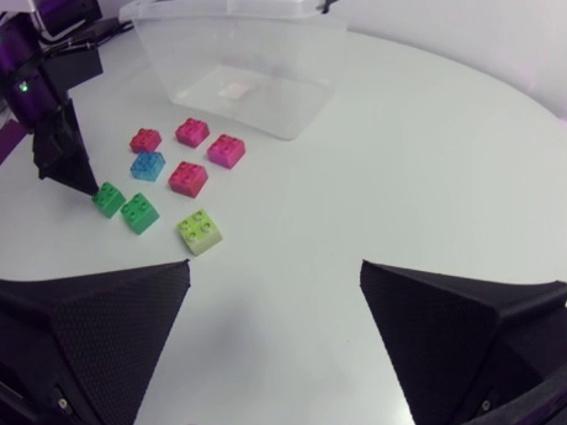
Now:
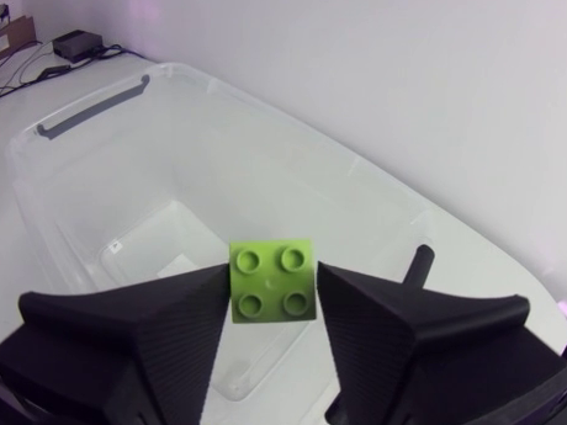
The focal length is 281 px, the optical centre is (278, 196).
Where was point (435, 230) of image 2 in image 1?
[411, 58]
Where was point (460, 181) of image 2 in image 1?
[419, 25]
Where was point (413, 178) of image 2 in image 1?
[385, 34]
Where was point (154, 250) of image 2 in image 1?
[209, 88]
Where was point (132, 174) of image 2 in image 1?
[180, 66]
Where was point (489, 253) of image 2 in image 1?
[465, 71]
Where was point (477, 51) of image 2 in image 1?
out of view
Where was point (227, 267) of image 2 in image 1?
on the gripper
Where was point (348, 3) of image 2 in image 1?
out of view
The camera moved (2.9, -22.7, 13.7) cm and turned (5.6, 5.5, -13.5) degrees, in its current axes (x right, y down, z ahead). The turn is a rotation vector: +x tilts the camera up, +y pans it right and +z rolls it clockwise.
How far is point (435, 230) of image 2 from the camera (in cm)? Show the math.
Same point in image 1: (411, 58)
Lens distortion: too large to triangulate
Estimated depth ≈ 39.9 cm
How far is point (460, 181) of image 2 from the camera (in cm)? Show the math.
Same point in image 1: (419, 25)
Lens distortion: too large to triangulate
Estimated depth ≈ 40.6 cm
